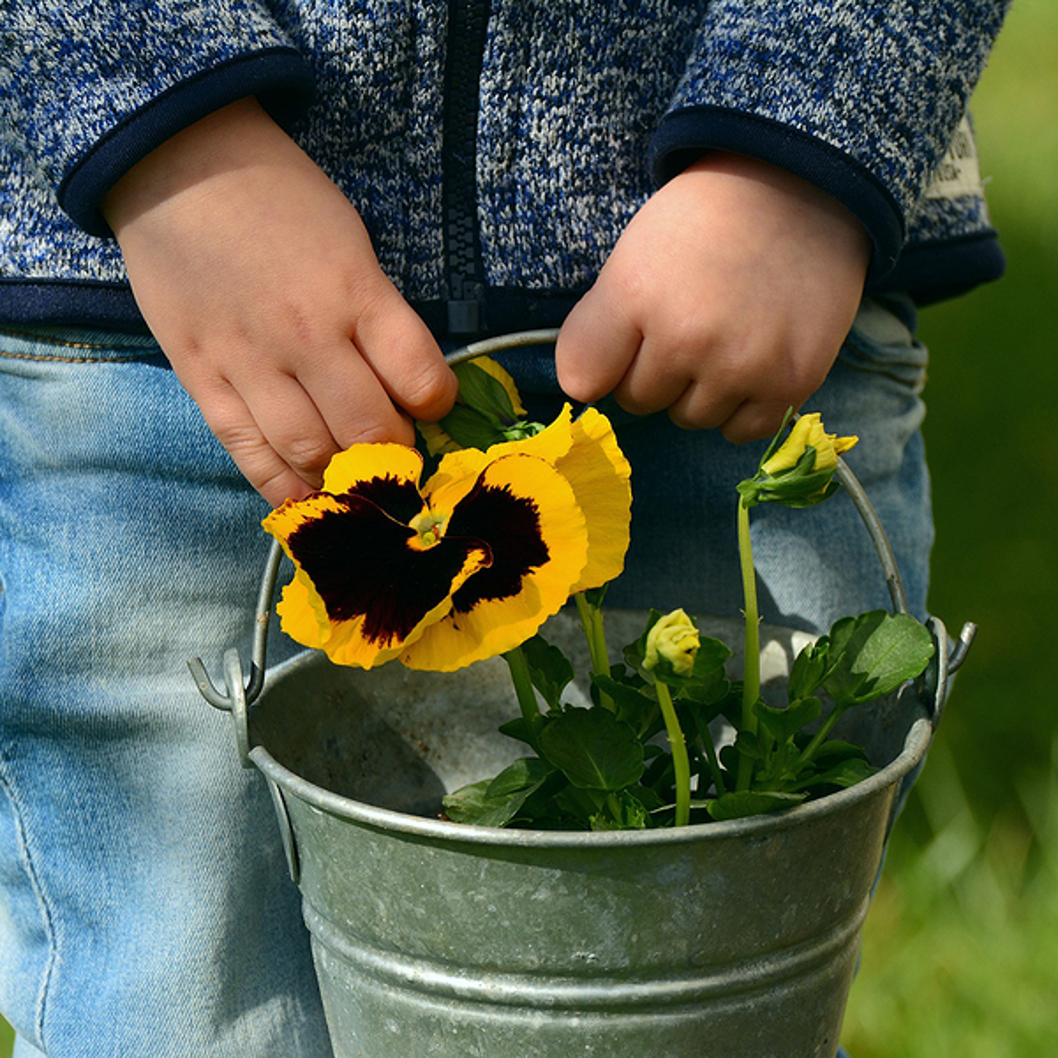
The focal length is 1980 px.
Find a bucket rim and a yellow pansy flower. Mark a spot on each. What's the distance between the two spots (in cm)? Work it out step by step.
Bucket rim: at (593, 838), depth ~ 37.1 cm
Yellow pansy flower: at (452, 547), depth ~ 38.9 cm
Difference in the image plane ~ 6.1 cm
Depth difference = 38.9 - 37.1 = 1.8 cm
Total distance = sqrt(difference in the image plane**2 + depth difference**2) = sqrt(6.1**2 + 1.8**2) = 6.4 cm
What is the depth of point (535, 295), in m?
0.469
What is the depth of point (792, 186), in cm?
43.7
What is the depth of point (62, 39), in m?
0.419
